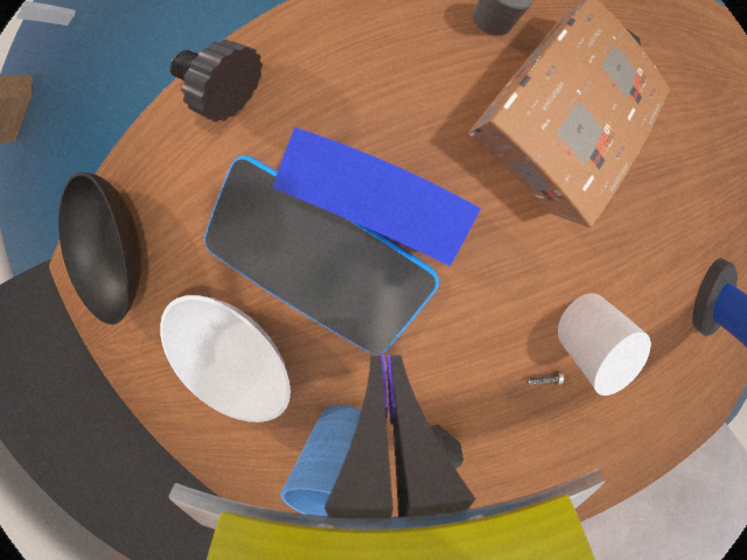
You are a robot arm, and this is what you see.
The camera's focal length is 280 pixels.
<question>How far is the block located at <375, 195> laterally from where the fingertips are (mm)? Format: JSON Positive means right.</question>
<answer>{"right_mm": -5}</answer>
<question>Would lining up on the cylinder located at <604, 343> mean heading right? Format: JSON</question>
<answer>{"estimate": true}</answer>
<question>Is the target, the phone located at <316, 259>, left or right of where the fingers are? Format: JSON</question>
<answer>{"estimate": "left"}</answer>
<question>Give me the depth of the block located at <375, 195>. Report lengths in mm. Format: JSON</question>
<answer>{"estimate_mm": 117}</answer>
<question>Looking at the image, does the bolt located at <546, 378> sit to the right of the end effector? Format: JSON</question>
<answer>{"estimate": true}</answer>
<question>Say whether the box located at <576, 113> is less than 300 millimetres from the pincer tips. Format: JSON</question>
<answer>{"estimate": true}</answer>
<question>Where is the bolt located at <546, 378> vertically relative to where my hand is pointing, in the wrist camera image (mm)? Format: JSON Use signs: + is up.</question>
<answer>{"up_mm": -61}</answer>
